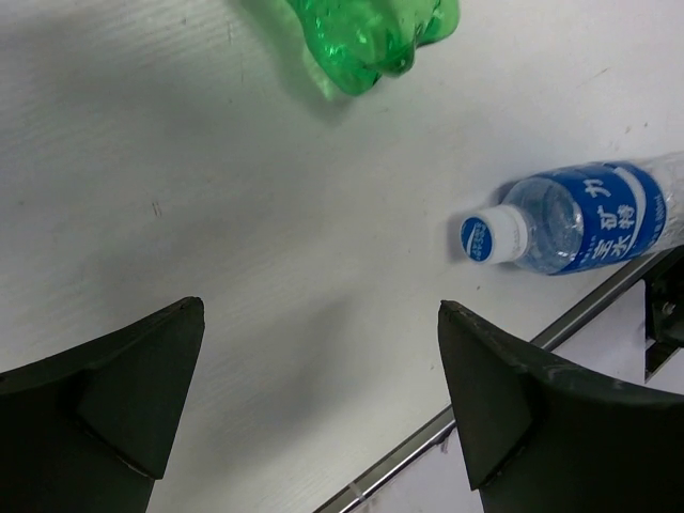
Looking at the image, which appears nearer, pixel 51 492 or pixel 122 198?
pixel 51 492

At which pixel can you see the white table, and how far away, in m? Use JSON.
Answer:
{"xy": [214, 160], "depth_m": 0.187}

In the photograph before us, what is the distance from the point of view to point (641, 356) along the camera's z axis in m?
0.380

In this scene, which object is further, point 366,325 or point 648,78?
point 648,78

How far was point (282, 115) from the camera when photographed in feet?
0.643

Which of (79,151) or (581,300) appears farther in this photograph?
(581,300)

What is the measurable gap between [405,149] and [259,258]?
0.325 ft

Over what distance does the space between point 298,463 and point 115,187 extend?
0.584 ft

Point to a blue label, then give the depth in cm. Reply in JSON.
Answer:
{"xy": [583, 217], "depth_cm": 21.8}

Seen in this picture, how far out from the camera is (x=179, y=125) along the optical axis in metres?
0.178

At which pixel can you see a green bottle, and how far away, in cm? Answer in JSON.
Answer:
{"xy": [369, 36], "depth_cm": 16.3}

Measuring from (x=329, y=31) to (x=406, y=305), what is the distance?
0.503ft

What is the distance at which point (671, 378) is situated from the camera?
1.384 ft

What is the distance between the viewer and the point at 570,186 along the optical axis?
0.224 metres

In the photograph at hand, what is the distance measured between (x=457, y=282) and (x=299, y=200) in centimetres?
12.0

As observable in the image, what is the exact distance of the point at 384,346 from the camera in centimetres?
25.1

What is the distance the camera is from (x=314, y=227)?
0.705ft

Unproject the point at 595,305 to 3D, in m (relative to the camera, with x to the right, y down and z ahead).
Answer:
(0.209, 0.036, 0.332)

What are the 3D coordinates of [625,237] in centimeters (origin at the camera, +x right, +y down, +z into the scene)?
(16.1, -1.3, 22.9)

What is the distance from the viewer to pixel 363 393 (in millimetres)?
252
